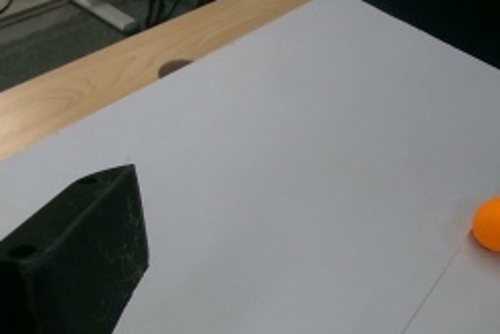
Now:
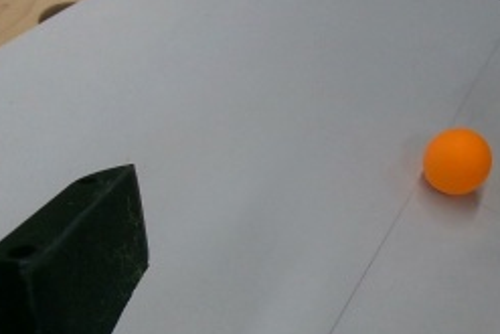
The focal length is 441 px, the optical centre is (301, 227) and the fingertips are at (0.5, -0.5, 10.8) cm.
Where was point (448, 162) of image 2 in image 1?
[494, 224]
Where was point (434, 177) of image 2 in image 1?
[481, 234]
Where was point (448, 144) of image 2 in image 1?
[494, 209]
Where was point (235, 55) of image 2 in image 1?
[319, 119]
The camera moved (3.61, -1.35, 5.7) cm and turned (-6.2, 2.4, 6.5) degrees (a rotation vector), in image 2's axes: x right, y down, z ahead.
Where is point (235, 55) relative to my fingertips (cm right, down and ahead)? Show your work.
Match in image 1: (319, 119)
Lens distortion: small
With the camera's turn undone = (319, 119) rotated by (6.2, -2.4, -6.5) degrees = (285, 67)
Parallax in x = 285 - 235 = 50 px
Pixels from centre = 285 - 301 = -16 px
Depth = (focal length * move right - pixels from centre * move ahead) / parallax = (441 * 3.61 - (-16) * 5.7) / 50 = (1592.01 - (-91.2)) / 50 = 1683.21 / 50 = 33.7 cm
Right of the camera = (x - centre x) * depth / focal length = (235 - 301) * 33.7 / 441 = -5.0 cm
Down from the camera = (y - centre y) * depth / focal length = (55 - 227) * 33.7 / 441 = -13.1 cm
Offset = (right, down, depth) - fingertips = (-5.0, -13.1, 33.7) - (0.5, -0.5, 10.8) = (-5.5, -12.6, 22.9) cm
Is that point where the fingertips would close? no
